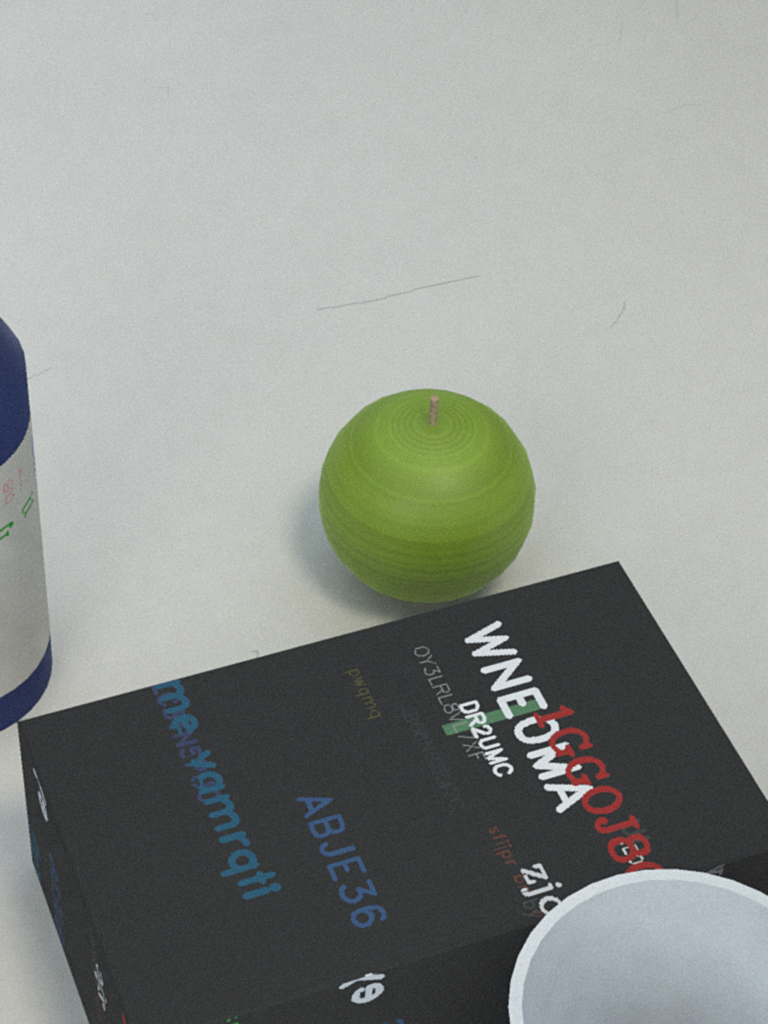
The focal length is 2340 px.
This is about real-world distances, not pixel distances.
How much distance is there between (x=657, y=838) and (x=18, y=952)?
0.578 feet

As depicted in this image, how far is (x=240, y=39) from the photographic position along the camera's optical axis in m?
0.93

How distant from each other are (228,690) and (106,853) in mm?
60

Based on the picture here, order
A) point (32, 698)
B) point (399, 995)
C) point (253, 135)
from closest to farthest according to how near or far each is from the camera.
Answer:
1. point (399, 995)
2. point (32, 698)
3. point (253, 135)

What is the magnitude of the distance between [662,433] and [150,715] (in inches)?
9.66

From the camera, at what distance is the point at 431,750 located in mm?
604

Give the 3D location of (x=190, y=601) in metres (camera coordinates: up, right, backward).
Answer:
(-0.028, -0.060, -0.721)

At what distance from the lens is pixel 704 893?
22.09 inches

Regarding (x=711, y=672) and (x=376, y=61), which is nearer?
(x=711, y=672)

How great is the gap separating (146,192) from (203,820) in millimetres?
339

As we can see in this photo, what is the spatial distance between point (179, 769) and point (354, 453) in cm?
13.5

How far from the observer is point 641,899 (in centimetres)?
56.3

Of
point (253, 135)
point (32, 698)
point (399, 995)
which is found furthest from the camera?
point (253, 135)

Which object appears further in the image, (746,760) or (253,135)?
(253,135)

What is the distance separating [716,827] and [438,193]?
345 mm

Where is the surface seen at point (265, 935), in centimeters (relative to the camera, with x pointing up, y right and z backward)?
(-10.2, -2.8, -56.2)

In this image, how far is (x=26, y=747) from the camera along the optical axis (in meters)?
0.60

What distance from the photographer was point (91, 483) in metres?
0.75

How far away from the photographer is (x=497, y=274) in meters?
0.84

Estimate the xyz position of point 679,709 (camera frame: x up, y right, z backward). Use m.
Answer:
(-0.052, 0.078, -0.617)

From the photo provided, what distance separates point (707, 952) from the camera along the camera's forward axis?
0.57 metres

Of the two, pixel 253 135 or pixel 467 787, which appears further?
pixel 253 135

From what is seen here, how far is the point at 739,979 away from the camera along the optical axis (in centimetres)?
57.2
